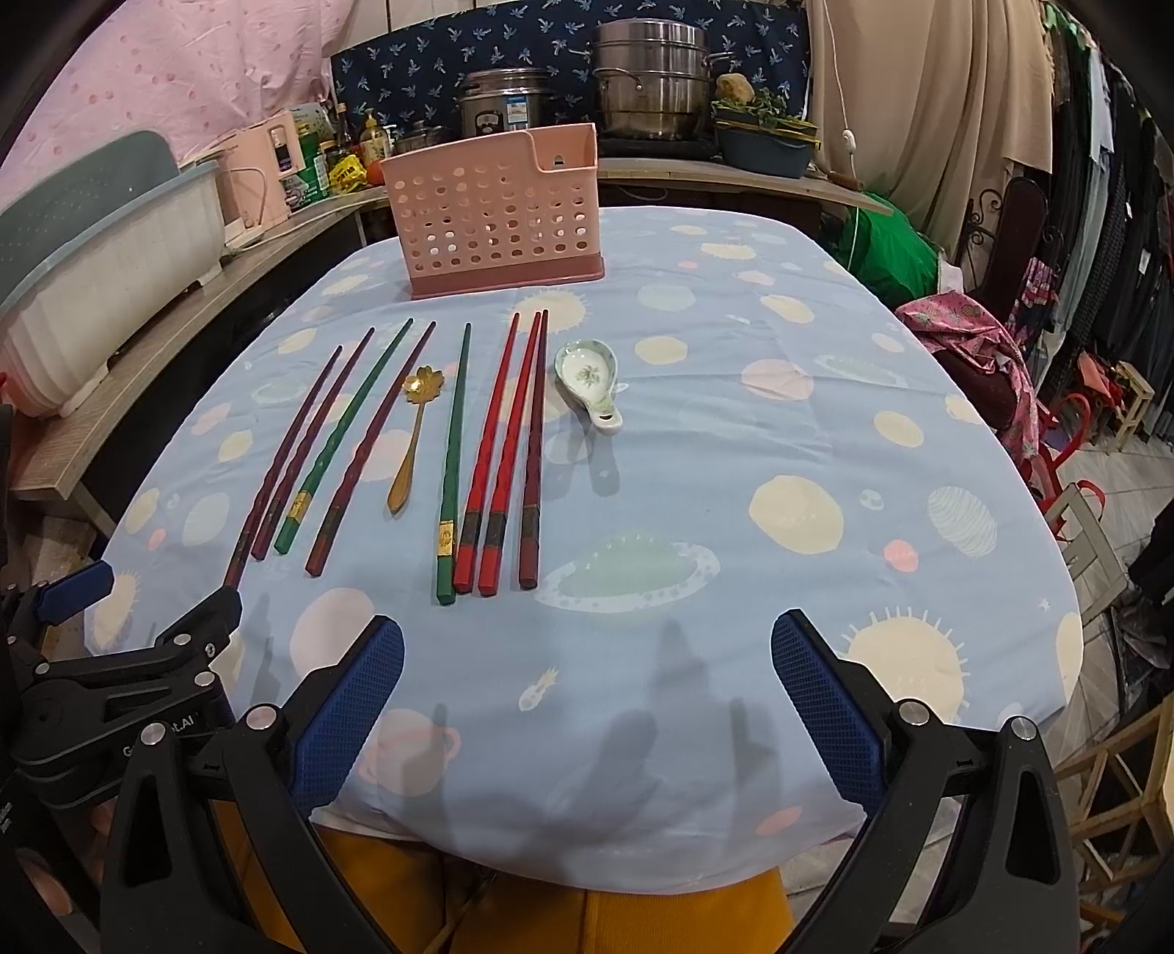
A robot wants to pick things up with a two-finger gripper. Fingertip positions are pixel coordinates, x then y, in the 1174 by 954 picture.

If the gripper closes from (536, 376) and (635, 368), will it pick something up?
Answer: Yes

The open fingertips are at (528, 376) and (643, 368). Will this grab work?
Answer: Yes

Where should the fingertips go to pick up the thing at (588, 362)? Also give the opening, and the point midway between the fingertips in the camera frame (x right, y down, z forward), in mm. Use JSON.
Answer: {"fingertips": [[531, 405], [632, 349]], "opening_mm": 83, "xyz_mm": [-3, -73, 274]}

